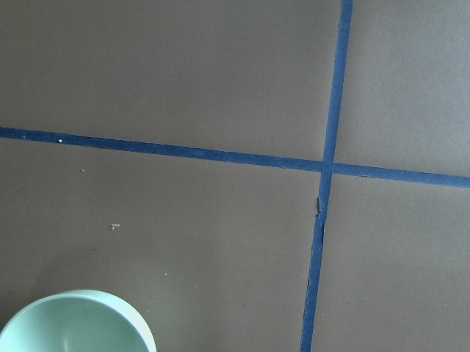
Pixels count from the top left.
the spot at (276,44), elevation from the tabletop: 0.000m
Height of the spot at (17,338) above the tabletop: 0.048m
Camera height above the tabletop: 0.315m
